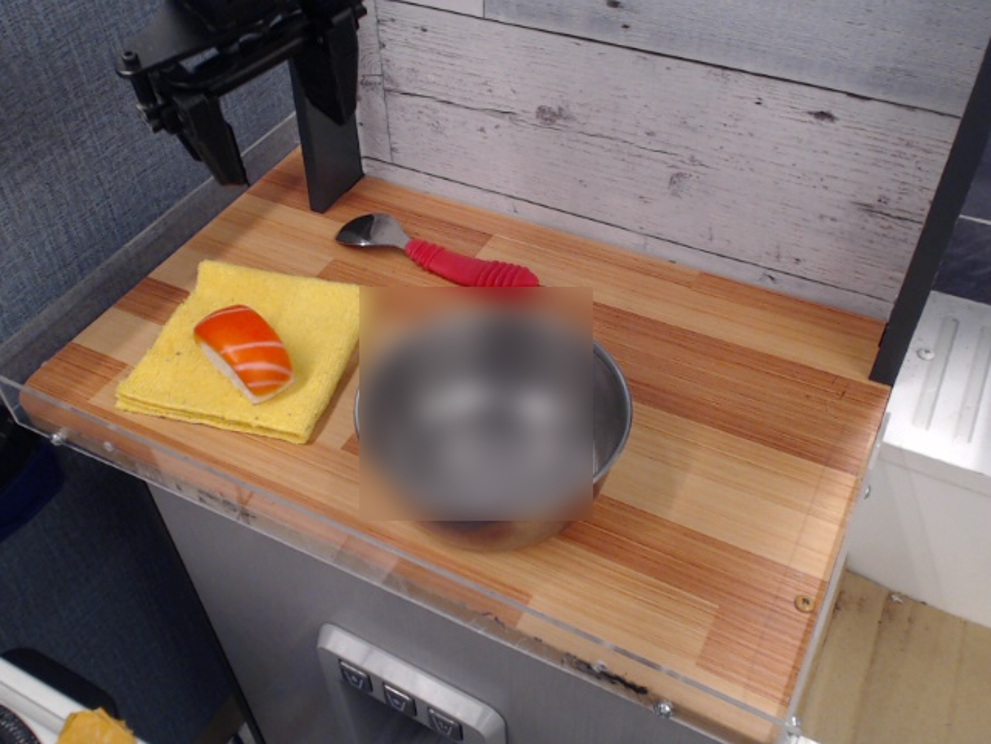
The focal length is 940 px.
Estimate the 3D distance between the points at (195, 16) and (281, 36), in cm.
3.4
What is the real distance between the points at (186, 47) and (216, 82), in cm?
2.2
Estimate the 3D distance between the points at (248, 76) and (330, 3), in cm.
4.3
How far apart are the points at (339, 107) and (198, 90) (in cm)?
7.0
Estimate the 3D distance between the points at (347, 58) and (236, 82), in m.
0.05
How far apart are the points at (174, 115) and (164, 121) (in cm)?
0.4
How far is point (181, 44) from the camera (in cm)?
33.6
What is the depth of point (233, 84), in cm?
36.1
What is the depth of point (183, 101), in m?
0.34
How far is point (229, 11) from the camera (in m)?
0.33
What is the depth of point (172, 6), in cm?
34.8
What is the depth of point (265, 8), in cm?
34.3
